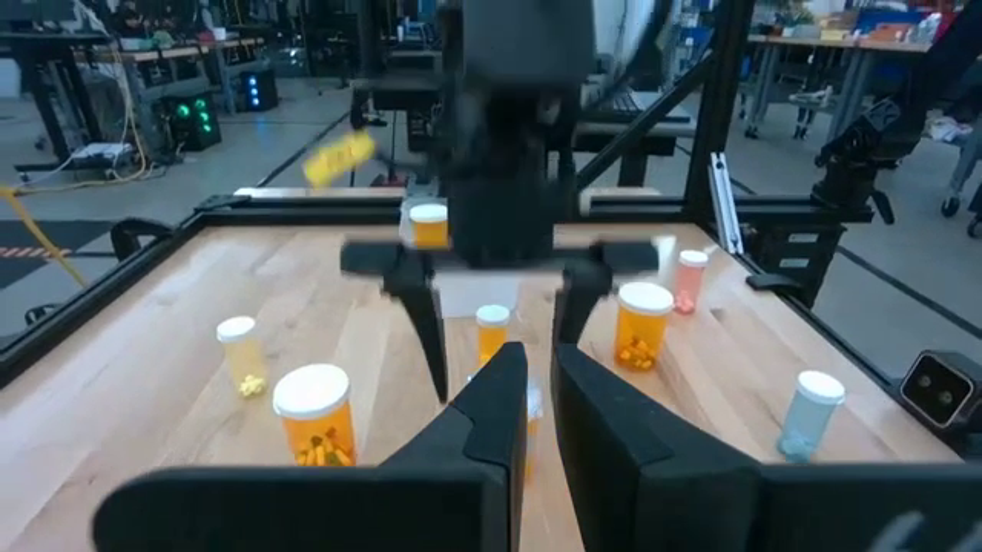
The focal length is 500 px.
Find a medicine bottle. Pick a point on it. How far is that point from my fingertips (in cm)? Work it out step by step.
Where the fingertips would meet: pixel (540, 368), depth ≈ 11.0 cm
Medicine bottle: pixel (237, 330), depth ≈ 36.7 cm
Forward = object depth - fingertip depth = 36.7 - 11.0 = 25.7 cm
Right of the fingertips ≈ -20.1 cm
Down from the fingertips ≈ 1.7 cm
Straight-line distance = √(forward² + right² + down²) = √(25.7² + (-20.1)² + 1.7²) = 32.7 cm
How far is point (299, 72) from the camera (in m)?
4.85
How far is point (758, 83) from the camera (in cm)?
411.2
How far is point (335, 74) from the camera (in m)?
4.93
